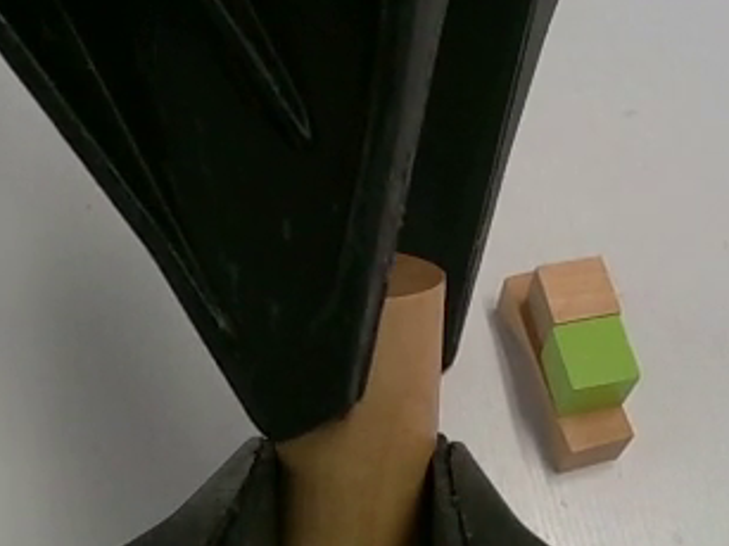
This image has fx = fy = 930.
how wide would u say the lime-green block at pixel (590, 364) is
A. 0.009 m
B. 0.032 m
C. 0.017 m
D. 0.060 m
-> B.
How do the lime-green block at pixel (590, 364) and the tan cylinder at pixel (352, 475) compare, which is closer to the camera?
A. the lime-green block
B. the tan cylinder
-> B.
